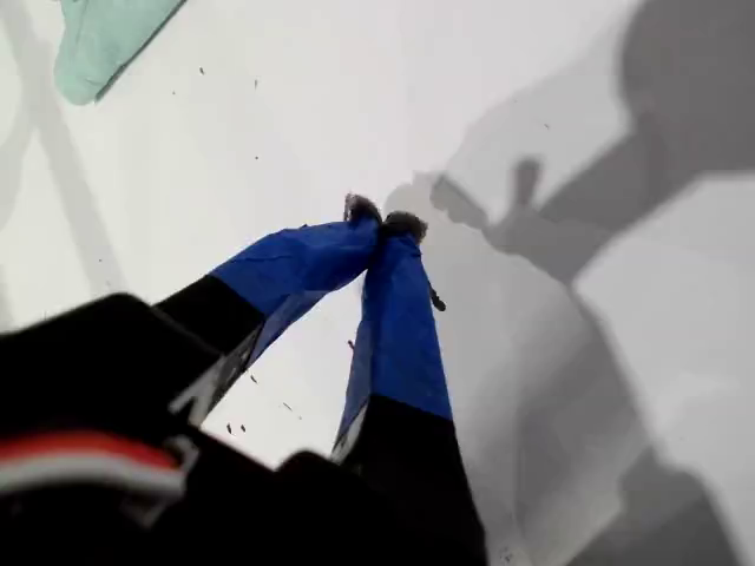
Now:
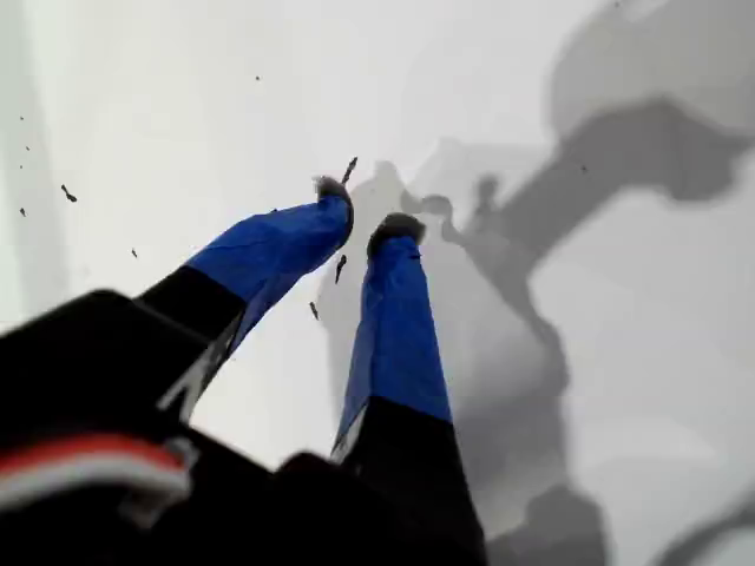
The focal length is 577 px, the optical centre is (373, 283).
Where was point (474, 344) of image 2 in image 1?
[512, 327]
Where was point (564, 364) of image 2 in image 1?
[604, 319]
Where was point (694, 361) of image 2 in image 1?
[735, 272]
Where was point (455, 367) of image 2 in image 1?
[501, 356]
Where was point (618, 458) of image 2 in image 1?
[696, 406]
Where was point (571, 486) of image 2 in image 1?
[660, 458]
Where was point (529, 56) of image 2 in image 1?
[477, 41]
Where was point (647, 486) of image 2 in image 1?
[738, 430]
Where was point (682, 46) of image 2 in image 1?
out of view
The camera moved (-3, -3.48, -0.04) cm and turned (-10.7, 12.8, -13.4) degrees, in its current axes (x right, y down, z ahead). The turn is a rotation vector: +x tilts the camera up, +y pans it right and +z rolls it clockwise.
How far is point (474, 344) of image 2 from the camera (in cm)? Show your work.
Same point in image 1: (512, 327)
Lens distortion: small
Corrected for the turn = (512, 327) rotated by (10.7, -12.8, 13.4) degrees = (380, 235)
Shift in y = 235 − 344 = -109 px
Pixels from centre = 235 − 283 = -48 px
Depth = (focal length × move down − pixels from centre × move ahead) ÷ shift = (577 × (-3.48) − (-48) × (-0.04)) ÷ (-109) = (-2007.96 − 1.92) ÷ (-109) = -2009.88 ÷ (-109) = 18.4 cm
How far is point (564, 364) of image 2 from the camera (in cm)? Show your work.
Same point in image 1: (604, 319)
Lens distortion: small
Corrected for the turn = (604, 319) rotated by (10.7, -12.8, 13.4) degrees = (464, 248)
Shift in y = 248 − 364 = -116 px
Pixels from centre = 248 − 283 = -35 px
Depth = (focal length × move down − pixels from centre × move ahead) ÷ shift = (577 × (-3.48) − (-35) × (-0.04)) ÷ (-116) = (-2007.96 − 1.4) ÷ (-116) = -2009.36 ÷ (-116) = 17.3 cm
